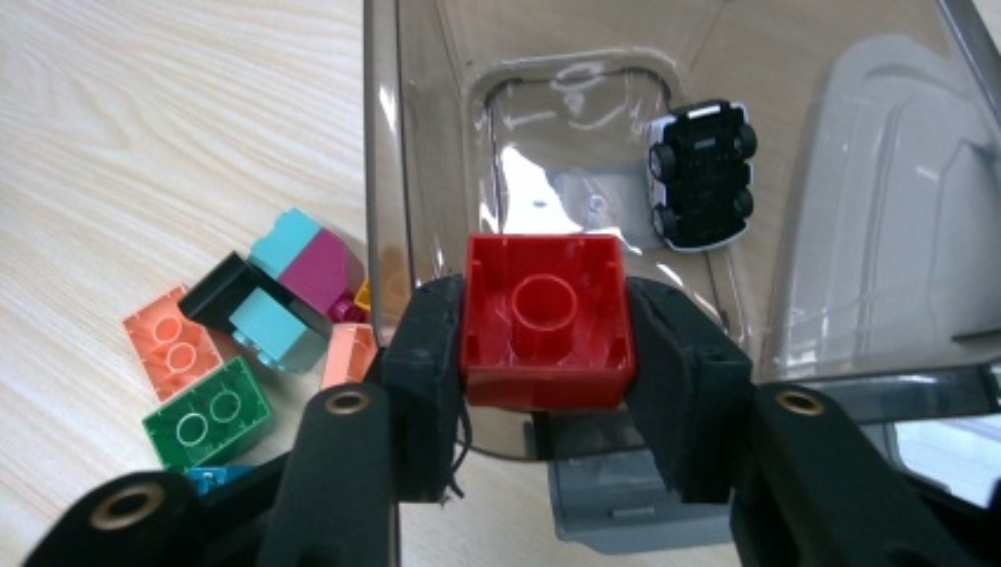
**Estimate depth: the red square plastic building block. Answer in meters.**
0.103 m.

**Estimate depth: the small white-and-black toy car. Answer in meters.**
0.222 m.

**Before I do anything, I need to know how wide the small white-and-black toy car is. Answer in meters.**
0.046 m.

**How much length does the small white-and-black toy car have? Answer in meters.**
0.065 m.

